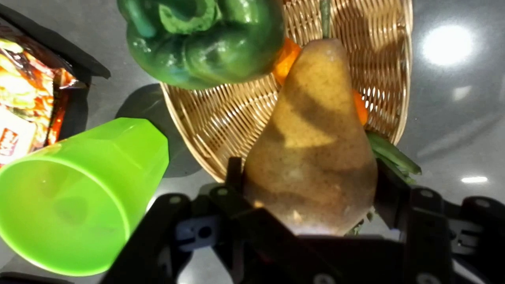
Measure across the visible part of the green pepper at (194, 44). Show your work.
Real size: about 7.6 cm
Edge pixels: (128, 44), (282, 44)
Size in pixels = 282 - 128 = 154 px
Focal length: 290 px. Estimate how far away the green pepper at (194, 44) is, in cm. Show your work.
Depth = focal length * real size / size in pixels = 290 * 7.6 / 154 = 14.3 cm
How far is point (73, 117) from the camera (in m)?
0.274
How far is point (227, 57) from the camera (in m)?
0.132
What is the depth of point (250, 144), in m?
0.252
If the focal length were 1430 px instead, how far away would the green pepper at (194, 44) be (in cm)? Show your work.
Depth = focal length * real size / size in pixels = 1430 * 7.6 / 154 = 70.6 cm
